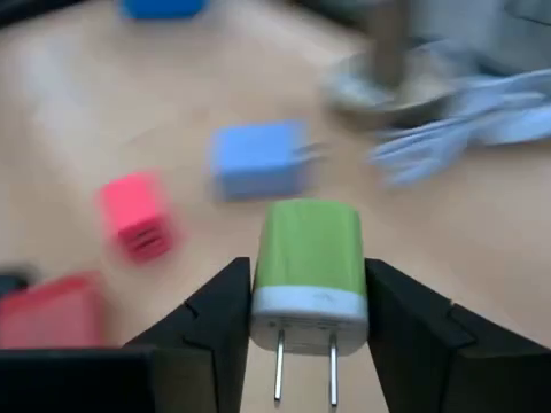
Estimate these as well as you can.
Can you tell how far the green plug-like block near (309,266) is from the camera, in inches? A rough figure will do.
Roughly 3 in.

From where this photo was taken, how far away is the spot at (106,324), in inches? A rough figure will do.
7 in from the camera.

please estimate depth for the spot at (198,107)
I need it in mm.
It's about 312 mm away.

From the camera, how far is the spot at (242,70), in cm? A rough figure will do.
I'd say 34 cm.

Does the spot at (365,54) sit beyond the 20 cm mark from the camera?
Yep.

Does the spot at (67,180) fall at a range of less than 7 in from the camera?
Nope.

